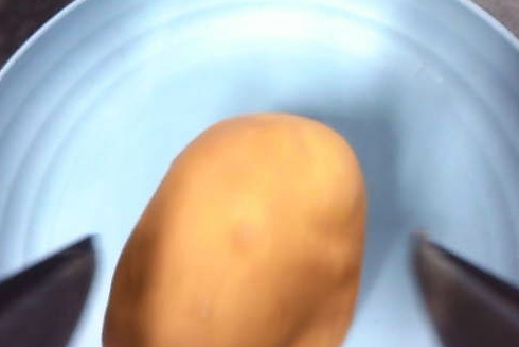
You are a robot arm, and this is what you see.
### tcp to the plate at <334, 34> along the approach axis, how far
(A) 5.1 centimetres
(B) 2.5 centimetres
A

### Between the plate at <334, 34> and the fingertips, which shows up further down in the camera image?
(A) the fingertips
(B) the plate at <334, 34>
A

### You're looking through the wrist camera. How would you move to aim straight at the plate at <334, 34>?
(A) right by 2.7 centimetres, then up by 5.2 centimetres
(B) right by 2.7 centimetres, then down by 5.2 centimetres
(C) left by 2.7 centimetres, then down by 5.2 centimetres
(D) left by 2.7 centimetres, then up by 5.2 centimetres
A

